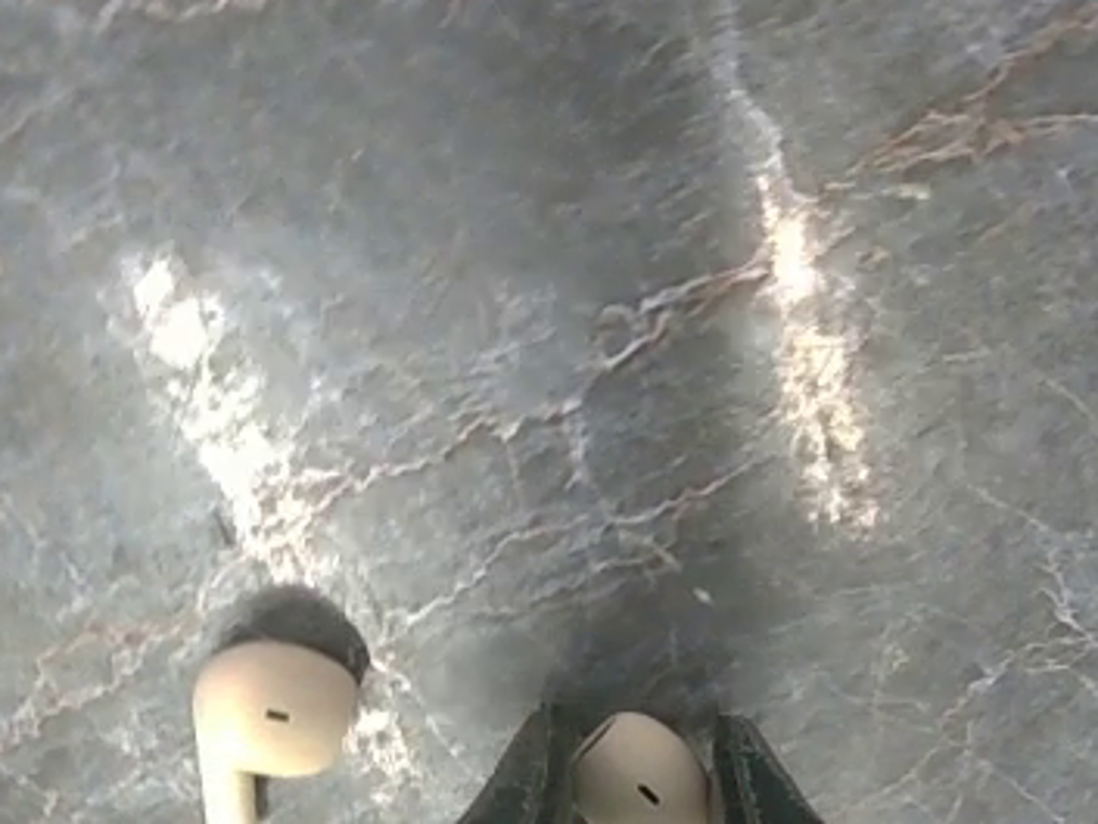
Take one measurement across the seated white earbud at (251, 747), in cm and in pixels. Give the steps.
Physical span ≈ 1.6 cm
Edges: (200, 747), (340, 747)
Span in the image = 340 - 200 = 140 px
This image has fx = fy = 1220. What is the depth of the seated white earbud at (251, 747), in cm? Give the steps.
Depth = focal length × physical span / span in the image = 1220 × 1.6 / 140 = 13.9 cm
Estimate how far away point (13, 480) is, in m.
0.135
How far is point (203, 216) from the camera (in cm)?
12.5
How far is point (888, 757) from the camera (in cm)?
15.7
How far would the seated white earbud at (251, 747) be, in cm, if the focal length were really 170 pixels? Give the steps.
Depth = focal length × physical span / span in the image = 170 × 1.6 / 140 = 1.9 cm
